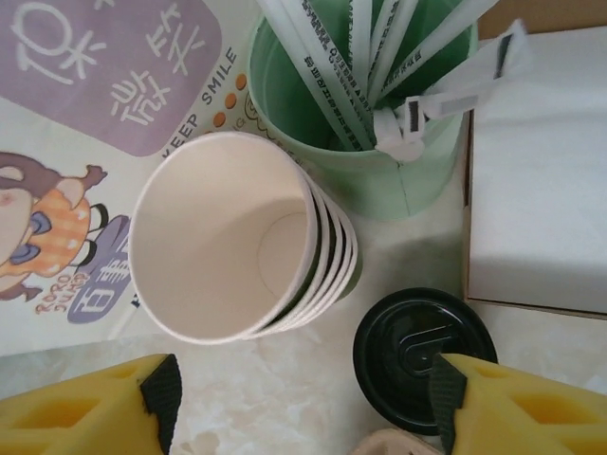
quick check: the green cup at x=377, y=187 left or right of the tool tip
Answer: I'd say right.
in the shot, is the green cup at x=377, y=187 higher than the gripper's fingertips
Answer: Yes.
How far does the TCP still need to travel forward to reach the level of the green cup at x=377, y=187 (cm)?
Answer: Approximately 12.6 centimetres.
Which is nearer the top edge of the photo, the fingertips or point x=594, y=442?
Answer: The fingertips are closer to the top edge than point x=594, y=442.
